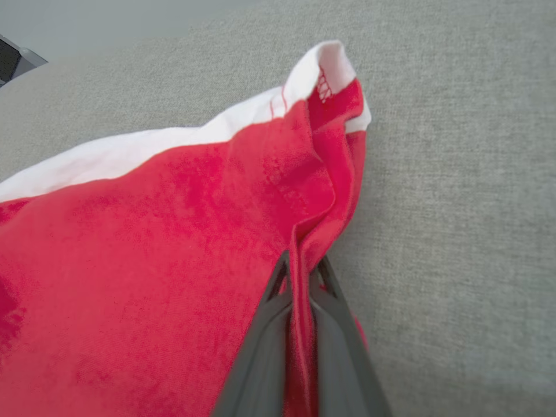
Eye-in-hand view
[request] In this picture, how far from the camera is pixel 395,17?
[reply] 0.151 meters.
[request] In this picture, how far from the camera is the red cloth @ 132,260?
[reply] 0.143 meters.
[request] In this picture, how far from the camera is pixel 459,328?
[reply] 0.091 meters.
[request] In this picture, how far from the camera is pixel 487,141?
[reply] 0.111 meters.
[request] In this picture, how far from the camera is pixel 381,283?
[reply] 0.106 meters.
